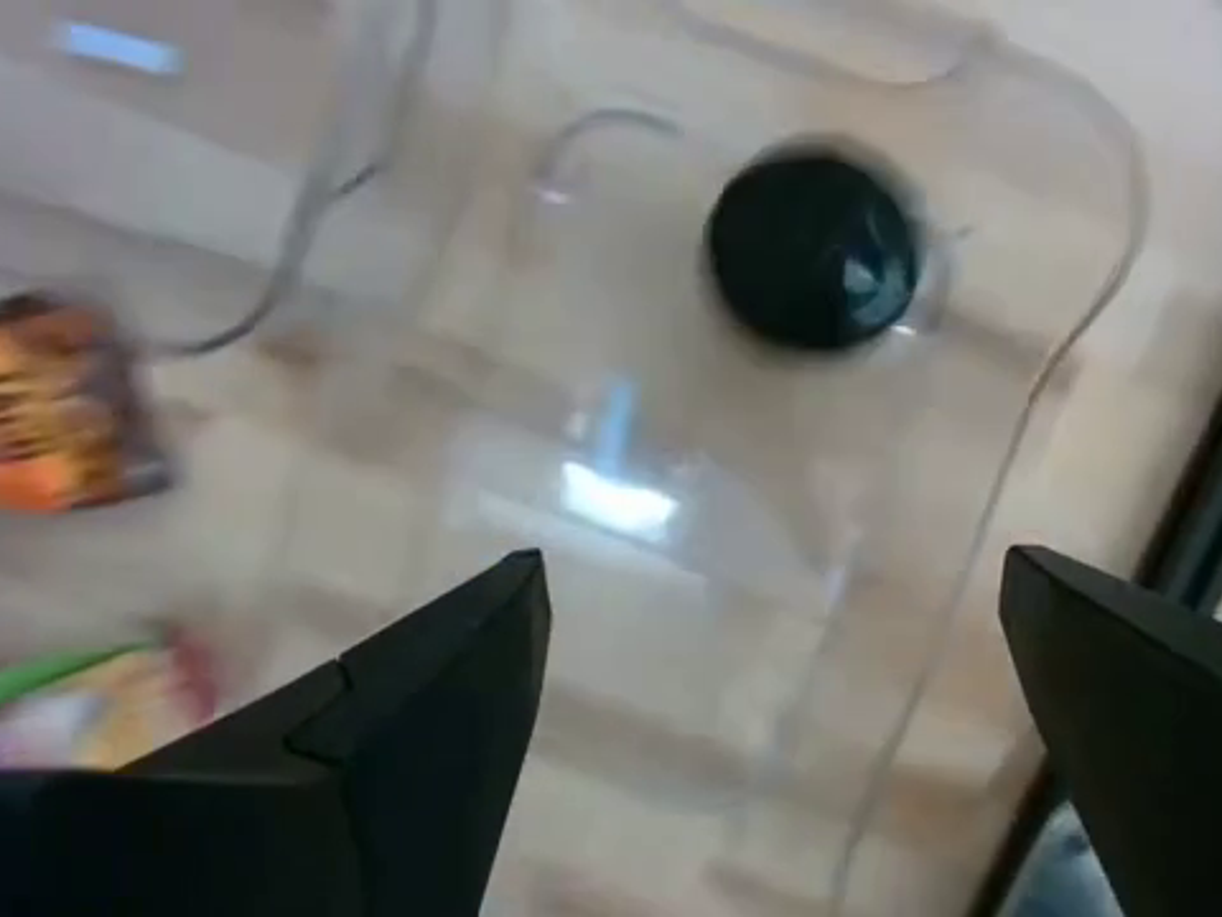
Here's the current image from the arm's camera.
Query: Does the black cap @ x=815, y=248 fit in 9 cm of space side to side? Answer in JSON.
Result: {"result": true}
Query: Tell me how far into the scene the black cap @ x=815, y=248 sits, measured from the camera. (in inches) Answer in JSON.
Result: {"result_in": 6.6}
